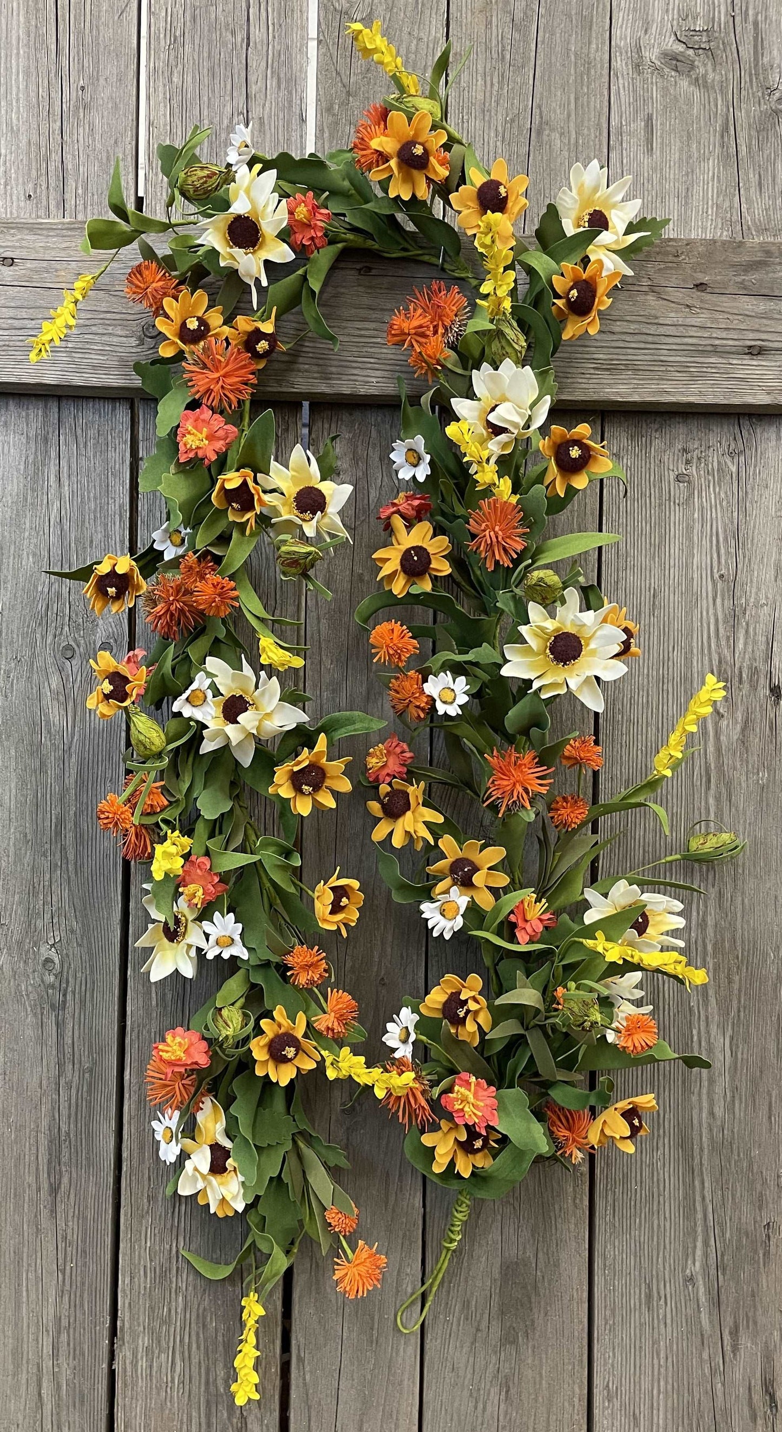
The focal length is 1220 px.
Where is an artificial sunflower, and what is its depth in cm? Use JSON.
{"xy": [410, 155], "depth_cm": 80.6}
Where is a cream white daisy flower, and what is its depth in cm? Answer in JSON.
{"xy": [251, 226], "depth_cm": 81.0}
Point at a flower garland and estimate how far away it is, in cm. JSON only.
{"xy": [451, 692], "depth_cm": 82.2}
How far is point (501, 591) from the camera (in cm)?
83.3
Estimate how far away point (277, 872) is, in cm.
83.6
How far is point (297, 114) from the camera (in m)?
0.92
